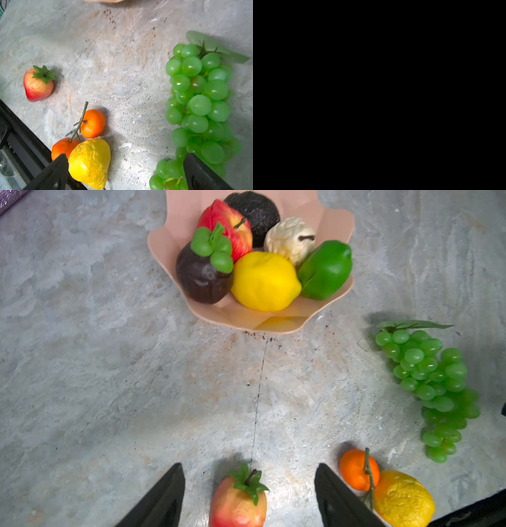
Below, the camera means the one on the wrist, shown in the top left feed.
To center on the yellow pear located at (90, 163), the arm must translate left.
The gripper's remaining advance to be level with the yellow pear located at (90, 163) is 4.0 centimetres.
